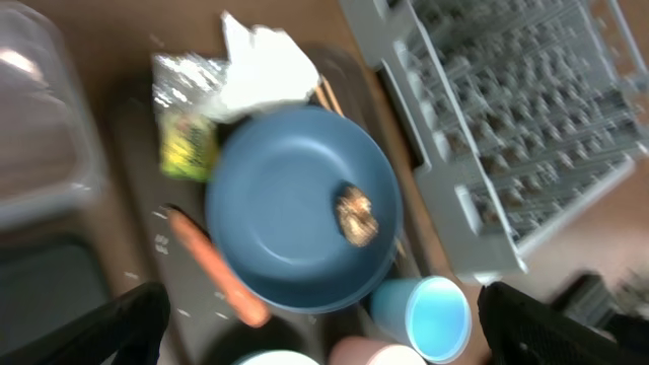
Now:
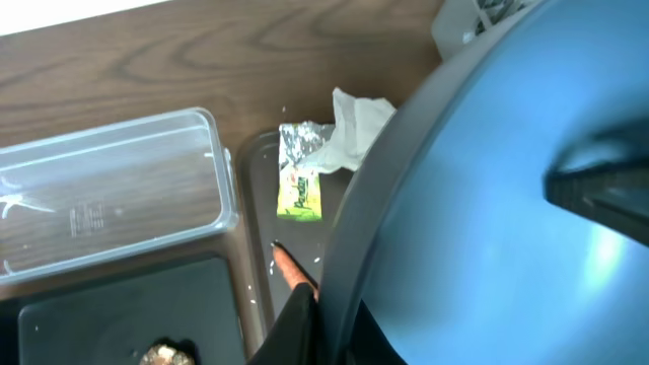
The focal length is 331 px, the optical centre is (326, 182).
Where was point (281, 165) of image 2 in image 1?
[161, 111]
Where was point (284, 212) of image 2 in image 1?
[174, 169]
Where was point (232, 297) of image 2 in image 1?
[107, 295]
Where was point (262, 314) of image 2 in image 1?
hidden
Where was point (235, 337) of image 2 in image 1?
hidden
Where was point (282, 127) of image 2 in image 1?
[155, 57]
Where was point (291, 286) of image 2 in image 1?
[194, 264]
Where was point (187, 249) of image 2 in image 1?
[14, 241]
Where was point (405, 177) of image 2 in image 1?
moved
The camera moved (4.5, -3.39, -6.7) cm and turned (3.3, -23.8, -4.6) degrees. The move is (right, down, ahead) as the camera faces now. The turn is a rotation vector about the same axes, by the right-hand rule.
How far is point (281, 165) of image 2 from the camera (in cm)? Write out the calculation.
Same point in image 1: (161, 111)
Lens distortion: small
With the camera's turn undone = (161, 111) rotated by (-3.3, 23.8, 4.6) degrees = (316, 131)
Disparity in x = 316 - 281 = 35 px
Pixels from centre = 316 - 326 = -10 px
Depth = (focal length * move right - pixels from centre * move ahead) / disparity = (331 * 4.5 - (-10) * (-6.7)) / 35 = (1489.5 - 67) / 35 = 1422.5 / 35 = 40.6 cm
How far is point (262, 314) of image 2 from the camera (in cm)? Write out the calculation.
Same point in image 1: hidden, so can't triangulate
Depth ≈ 39.3 cm
